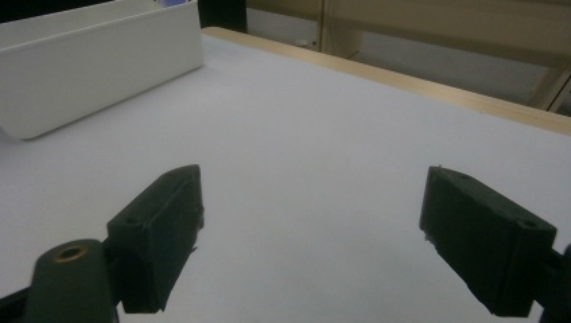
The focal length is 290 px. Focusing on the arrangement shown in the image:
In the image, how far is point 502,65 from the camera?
5.802 ft

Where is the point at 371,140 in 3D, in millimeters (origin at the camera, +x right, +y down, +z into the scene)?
(91, -22, 311)

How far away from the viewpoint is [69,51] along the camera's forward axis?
0.301 meters

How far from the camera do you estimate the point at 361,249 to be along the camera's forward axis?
216 millimetres

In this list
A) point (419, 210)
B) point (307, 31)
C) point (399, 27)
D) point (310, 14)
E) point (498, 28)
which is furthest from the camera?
point (307, 31)

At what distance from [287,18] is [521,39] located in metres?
1.354

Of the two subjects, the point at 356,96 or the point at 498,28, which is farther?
the point at 498,28

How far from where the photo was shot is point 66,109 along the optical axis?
0.323 meters

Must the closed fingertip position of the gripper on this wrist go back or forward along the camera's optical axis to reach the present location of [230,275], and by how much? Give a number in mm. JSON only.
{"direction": "forward", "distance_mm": 89}

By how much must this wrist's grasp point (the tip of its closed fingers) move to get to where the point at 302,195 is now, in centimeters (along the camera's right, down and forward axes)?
(0.6, 2.4, 14.2)

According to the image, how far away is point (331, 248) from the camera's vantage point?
0.217 m

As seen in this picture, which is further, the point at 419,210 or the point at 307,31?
the point at 307,31

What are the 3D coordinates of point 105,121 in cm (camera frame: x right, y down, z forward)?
(-20.8, -4.6, 33.7)

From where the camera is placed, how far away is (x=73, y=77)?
314 mm

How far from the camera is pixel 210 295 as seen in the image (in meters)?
0.192

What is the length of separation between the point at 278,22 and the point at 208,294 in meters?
2.177

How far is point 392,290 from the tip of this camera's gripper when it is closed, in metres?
0.130

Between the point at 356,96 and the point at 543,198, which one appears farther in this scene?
the point at 356,96

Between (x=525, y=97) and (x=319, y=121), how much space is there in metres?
1.840

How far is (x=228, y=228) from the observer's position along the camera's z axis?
0.230 m

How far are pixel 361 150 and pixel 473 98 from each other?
0.237 metres

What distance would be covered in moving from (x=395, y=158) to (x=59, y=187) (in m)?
0.315

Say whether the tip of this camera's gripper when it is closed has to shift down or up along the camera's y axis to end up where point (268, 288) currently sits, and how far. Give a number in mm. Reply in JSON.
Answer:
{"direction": "down", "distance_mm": 79}

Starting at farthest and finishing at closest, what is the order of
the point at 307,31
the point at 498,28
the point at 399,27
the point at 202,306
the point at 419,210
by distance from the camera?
1. the point at 307,31
2. the point at 399,27
3. the point at 498,28
4. the point at 419,210
5. the point at 202,306

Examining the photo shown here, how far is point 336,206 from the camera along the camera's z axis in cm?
24.6

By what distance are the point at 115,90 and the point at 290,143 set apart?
227 millimetres

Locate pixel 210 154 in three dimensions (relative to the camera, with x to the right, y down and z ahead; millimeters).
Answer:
(-75, -7, 295)
